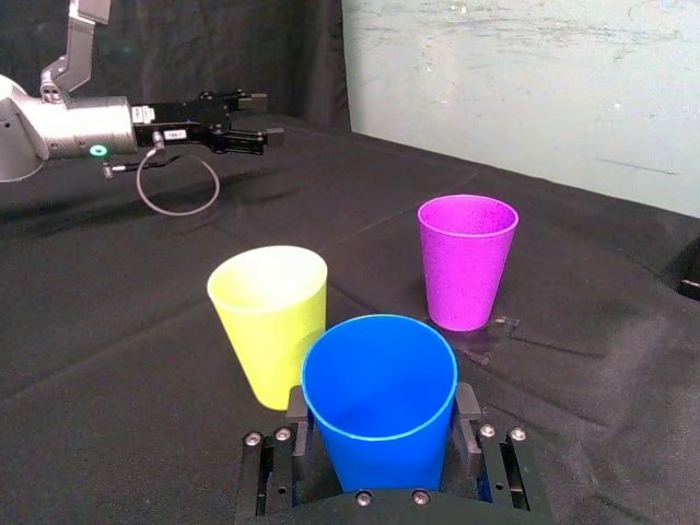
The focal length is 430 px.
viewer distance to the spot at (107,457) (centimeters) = 23.3
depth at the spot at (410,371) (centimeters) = 18.7
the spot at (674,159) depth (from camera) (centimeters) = 63.6
